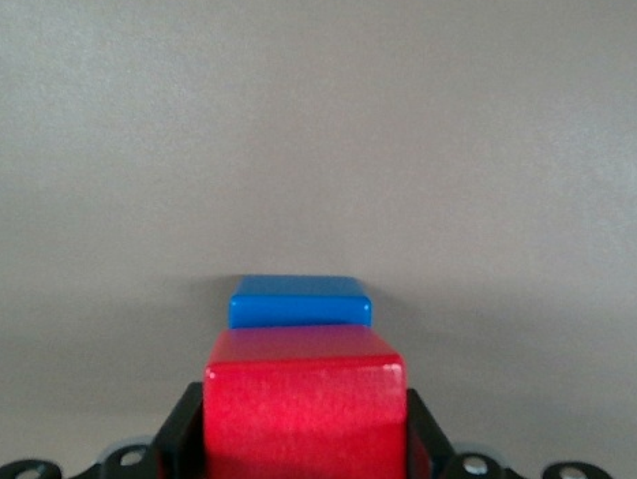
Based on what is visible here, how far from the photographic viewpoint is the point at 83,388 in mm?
228

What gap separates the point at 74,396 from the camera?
22.8 centimetres

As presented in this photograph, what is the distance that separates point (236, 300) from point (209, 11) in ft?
0.396

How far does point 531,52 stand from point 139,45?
6.58 inches

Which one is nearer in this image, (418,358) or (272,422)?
(272,422)

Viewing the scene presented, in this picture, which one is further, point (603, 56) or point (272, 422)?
point (603, 56)

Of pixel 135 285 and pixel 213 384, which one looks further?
pixel 135 285

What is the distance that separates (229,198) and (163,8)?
82 millimetres

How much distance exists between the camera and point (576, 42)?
0.741 ft

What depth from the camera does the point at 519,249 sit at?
23.3cm

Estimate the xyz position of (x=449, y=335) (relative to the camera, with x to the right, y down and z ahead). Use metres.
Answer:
(0.059, 0.043, 0.235)

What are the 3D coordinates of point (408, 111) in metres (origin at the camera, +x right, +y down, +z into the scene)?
(0.039, -0.055, 0.225)

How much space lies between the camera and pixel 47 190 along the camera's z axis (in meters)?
0.220

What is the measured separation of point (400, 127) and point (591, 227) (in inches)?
3.90

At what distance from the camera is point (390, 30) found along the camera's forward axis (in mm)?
221

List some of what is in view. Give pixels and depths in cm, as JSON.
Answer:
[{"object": "blue block", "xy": [302, 299], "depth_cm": 18.5}, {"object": "red block", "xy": [303, 440], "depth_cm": 13.7}]

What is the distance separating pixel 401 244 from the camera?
230 mm

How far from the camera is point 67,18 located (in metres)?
0.214
